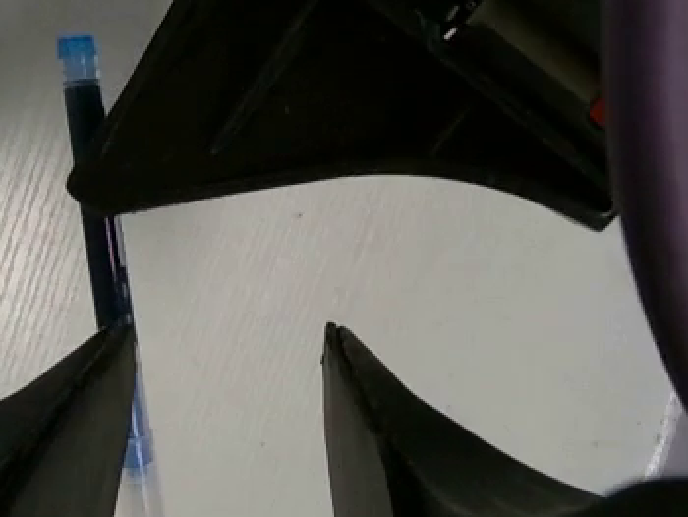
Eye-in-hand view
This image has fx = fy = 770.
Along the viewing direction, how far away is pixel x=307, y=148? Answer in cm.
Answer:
17.0cm
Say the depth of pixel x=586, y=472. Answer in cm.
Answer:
55.0cm
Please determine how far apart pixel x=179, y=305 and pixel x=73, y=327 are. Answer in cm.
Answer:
5.1cm
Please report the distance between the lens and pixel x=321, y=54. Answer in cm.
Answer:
16.4cm
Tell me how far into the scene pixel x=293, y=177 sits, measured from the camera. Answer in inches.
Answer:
6.8in
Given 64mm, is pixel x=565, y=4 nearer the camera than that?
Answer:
no
